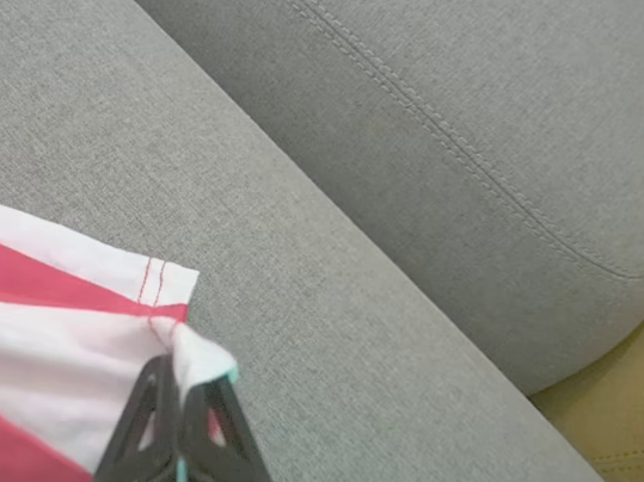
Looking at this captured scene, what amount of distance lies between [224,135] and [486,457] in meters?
0.18

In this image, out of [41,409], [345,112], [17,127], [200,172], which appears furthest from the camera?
[345,112]

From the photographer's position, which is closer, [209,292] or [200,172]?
[209,292]

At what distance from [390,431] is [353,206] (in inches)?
7.63

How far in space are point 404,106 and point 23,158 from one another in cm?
24.0

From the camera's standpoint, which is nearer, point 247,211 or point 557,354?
point 247,211

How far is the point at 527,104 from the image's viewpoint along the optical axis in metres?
0.41

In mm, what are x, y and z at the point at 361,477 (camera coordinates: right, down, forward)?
(15, 84, 209)

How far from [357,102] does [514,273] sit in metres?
0.14

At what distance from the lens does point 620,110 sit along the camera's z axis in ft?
1.45

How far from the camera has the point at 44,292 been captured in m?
0.17

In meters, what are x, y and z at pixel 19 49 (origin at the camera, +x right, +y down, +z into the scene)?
(-0.124, -0.081, 0.235)

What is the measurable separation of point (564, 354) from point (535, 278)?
0.06 meters

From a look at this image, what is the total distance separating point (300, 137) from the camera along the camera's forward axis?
396 mm

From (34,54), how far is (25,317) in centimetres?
13.3

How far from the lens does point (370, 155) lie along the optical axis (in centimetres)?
39.0

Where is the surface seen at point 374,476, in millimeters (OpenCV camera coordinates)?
(19, 85, 213)

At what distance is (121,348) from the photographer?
0.16 meters

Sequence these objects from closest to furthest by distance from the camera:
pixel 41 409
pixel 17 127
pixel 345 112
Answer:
pixel 41 409
pixel 17 127
pixel 345 112

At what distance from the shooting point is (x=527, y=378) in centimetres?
42.4

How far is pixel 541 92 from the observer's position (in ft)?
1.36

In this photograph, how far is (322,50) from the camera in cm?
38.5

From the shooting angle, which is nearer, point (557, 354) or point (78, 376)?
point (78, 376)
